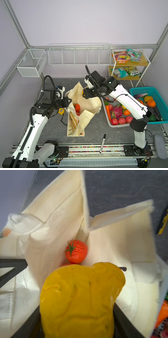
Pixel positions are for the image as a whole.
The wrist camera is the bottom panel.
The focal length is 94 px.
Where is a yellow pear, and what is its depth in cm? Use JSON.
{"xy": [80, 290], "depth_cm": 6.4}
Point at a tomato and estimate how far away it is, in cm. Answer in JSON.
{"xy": [76, 251], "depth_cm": 30.6}
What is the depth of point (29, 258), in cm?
18.0
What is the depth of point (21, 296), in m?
0.180
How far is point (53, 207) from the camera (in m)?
0.136
